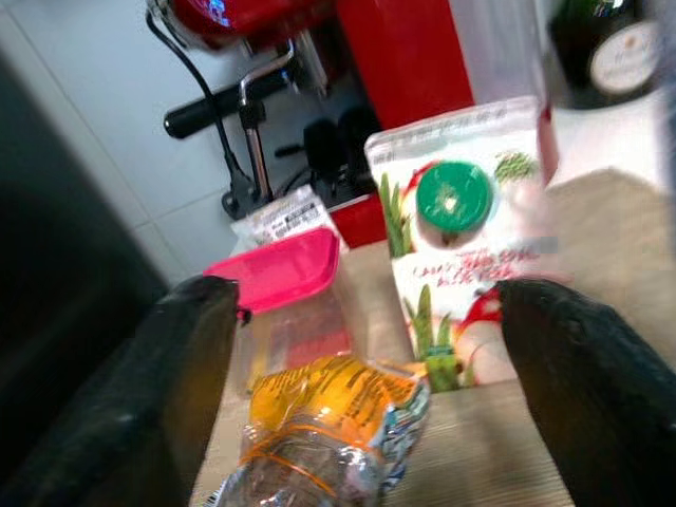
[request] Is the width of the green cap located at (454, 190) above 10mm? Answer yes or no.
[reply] Yes
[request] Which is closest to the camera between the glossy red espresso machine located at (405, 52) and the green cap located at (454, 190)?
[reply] green cap
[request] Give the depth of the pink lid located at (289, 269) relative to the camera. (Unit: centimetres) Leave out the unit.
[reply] 23.0
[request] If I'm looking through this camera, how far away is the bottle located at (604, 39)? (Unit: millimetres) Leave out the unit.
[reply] 369
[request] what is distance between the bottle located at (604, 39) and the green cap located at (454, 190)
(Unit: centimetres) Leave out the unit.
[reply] 31.4
